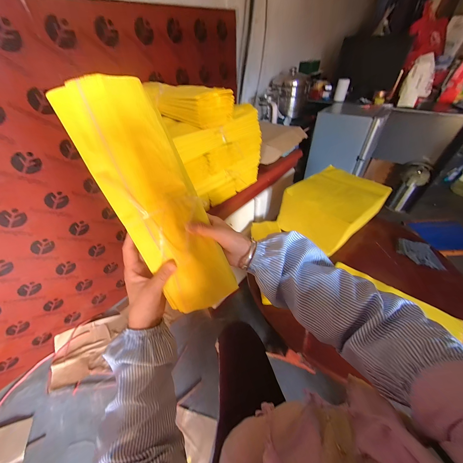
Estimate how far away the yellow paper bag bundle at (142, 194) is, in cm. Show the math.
Edges: (86, 76), (217, 304)
Actual span ≈ 41.6 cm
Span in the image = √((217 − 86)² + (304 − 76)²) = 263 px
Focal length ≈ 190 px
Depth = focal length × actual span / span in the image = 190 × 41.6 / 263 = 30.1 cm
